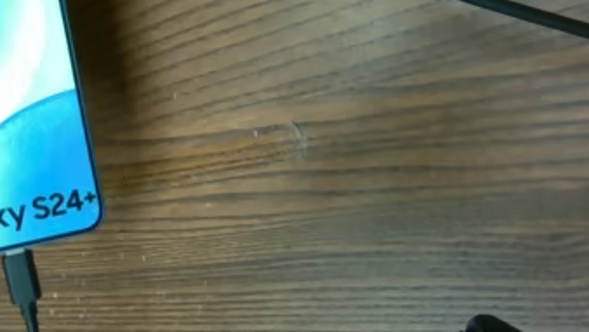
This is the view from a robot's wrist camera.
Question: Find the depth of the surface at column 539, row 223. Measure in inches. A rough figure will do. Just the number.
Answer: 10

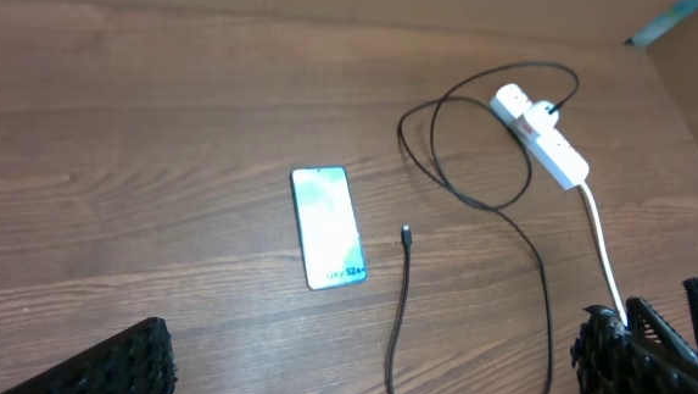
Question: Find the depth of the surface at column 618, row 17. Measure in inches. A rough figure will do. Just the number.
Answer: 31

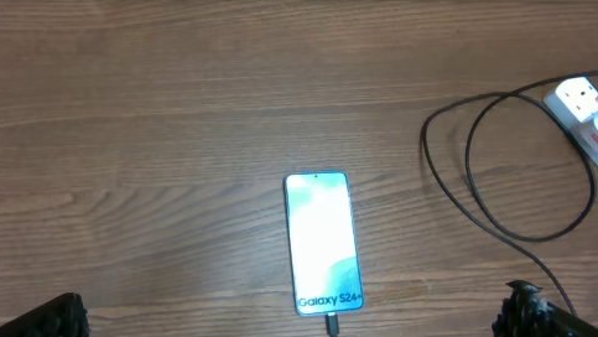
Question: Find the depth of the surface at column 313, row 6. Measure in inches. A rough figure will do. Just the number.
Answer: 22

